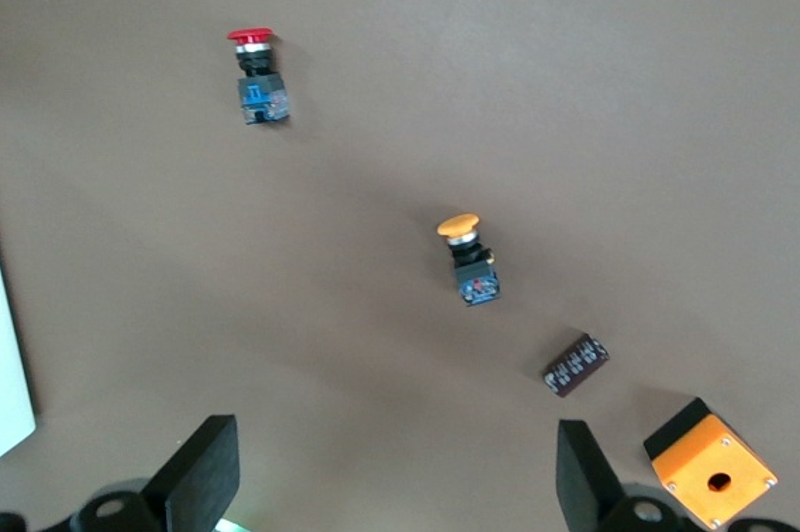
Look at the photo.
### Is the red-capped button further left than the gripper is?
Yep.

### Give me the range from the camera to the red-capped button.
Approximately 45.3 centimetres.

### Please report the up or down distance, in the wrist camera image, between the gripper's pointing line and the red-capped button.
Up by 19.1 centimetres.

